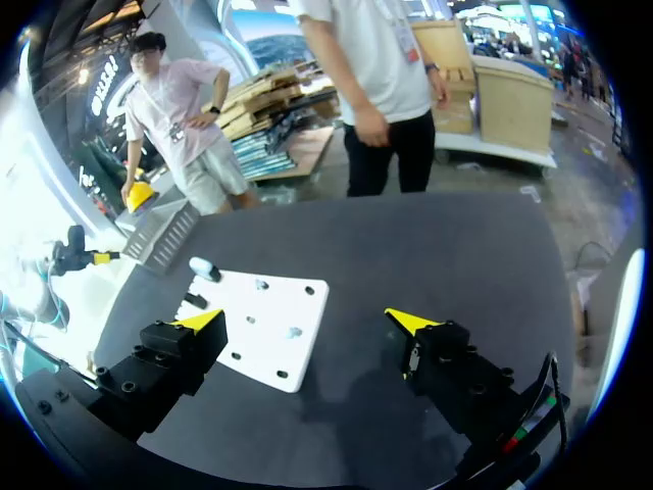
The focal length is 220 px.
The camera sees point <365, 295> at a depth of 26.9 centimeters.
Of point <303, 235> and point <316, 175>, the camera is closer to point <303, 235>.
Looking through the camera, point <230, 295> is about 34.5 centimeters away.
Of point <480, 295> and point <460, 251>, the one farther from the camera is point <460, 251>.
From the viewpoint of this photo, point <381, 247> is 30.8 centimeters away.
